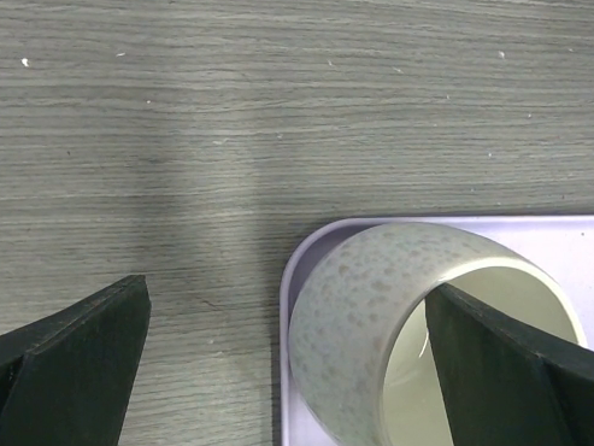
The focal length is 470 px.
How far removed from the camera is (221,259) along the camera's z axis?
208mm

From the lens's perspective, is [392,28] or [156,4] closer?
[156,4]

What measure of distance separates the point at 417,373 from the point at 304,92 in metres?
0.14

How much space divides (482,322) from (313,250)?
0.373ft

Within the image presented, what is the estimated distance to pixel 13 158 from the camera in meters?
0.18

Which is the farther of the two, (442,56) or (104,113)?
(442,56)

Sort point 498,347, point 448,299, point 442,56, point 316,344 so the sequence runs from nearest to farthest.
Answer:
point 498,347, point 448,299, point 316,344, point 442,56

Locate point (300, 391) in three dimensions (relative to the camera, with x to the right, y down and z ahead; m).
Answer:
(0.001, 0.064, 0.177)

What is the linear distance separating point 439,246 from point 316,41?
120mm

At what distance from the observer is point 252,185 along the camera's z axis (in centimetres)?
21.2

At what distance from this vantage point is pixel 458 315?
120 millimetres

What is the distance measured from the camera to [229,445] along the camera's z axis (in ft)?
0.69

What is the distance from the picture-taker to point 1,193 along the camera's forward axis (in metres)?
0.18

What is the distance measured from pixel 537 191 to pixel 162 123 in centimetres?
19.7

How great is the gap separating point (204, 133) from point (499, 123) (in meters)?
0.15

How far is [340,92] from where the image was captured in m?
0.22

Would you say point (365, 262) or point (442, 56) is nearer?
point (365, 262)

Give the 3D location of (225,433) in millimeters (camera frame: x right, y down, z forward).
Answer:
(-32, 95, 209)

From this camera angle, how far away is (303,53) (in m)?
0.22

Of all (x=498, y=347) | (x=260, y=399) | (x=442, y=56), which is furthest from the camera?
(x=442, y=56)

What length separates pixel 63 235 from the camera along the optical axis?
7.51 inches

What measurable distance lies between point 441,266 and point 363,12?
0.14m

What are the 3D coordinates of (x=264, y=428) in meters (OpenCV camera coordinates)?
(-0.015, 0.095, 0.214)
